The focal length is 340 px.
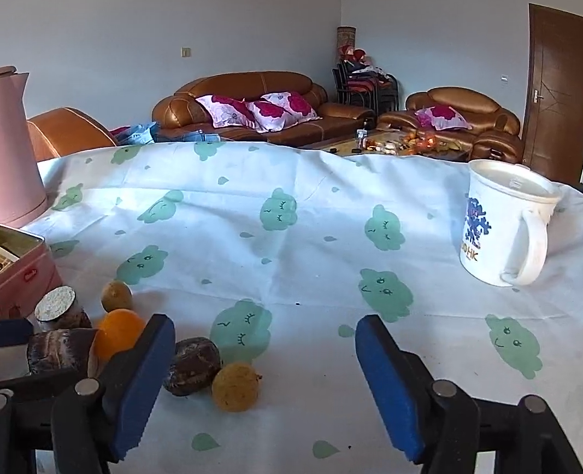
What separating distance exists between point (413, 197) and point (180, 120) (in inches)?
93.11

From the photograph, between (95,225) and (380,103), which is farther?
(380,103)

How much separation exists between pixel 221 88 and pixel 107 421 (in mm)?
3014

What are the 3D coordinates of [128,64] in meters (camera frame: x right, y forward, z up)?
(-1.301, 2.228, 1.405)

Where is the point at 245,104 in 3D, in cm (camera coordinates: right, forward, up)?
(-36.4, 258.6, 108.5)

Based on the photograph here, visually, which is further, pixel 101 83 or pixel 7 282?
pixel 101 83

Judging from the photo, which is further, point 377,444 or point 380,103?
point 380,103

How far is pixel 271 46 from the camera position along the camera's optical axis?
330.3 cm

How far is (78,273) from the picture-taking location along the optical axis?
0.28 metres

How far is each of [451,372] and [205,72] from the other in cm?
322.1

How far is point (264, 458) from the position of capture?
0.470 feet

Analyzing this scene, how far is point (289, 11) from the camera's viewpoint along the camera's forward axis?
130.51 inches

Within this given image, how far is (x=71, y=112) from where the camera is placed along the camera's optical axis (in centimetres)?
123.9

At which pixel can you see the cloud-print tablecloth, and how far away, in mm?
(314,239), 344 mm

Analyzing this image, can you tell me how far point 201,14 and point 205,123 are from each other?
4.027 feet

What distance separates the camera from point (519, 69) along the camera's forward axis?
2870 mm

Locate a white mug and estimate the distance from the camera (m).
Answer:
(505,228), 0.244 m

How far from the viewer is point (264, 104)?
273.9 cm

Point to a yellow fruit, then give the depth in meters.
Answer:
(235,385), 0.161 meters

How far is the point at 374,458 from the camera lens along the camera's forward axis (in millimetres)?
143
